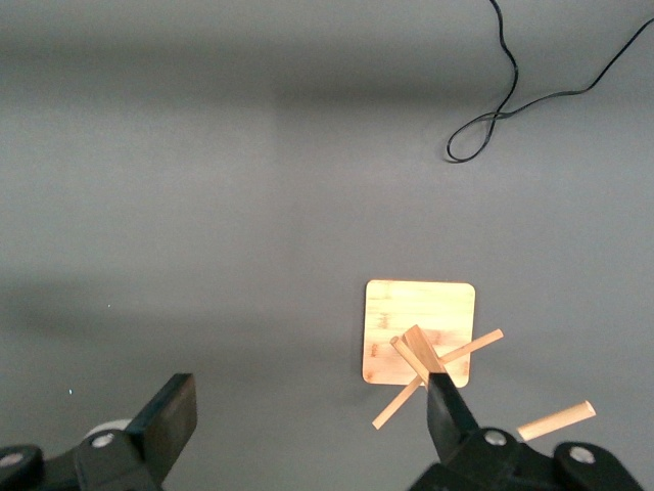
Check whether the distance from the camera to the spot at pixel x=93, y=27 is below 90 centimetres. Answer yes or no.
yes
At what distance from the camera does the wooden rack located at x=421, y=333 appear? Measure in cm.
55.8
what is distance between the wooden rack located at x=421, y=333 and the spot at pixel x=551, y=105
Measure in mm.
373
